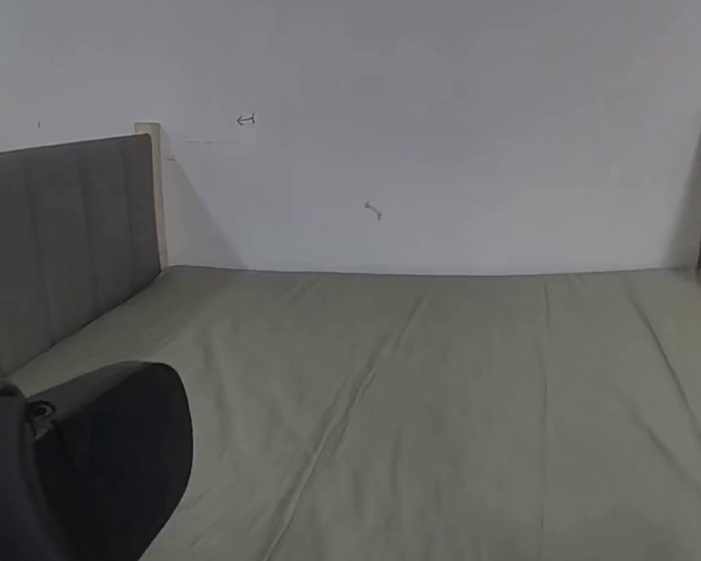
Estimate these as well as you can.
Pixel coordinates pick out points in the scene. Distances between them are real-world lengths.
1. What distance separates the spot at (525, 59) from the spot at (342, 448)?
~96.3 cm
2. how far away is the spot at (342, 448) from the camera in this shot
About 62.0 cm from the camera.
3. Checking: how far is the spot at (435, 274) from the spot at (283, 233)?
Just about 41.1 cm.
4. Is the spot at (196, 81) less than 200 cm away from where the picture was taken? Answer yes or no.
yes
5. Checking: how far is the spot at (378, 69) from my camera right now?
Roughly 108.9 cm from the viewpoint.
